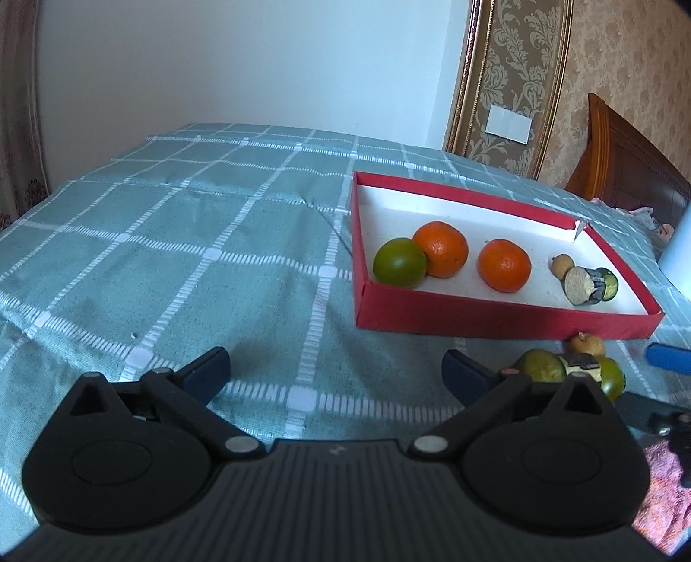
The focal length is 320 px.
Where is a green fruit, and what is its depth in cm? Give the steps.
Location: (399, 264)
Opposite edges: (374, 256), (426, 267)
Apparent size = sqrt((426 - 374)^2 + (267 - 256)^2) = 53 px
Physical size ≈ 3.5 cm
Distance = focal length * physical size / apparent size = 320 * 3.5 / 53 = 21.1 cm
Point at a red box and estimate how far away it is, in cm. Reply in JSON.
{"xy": [461, 307], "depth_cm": 17.0}
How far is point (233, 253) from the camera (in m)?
0.230
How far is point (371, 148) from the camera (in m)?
0.548
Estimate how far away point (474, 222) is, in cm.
33.0
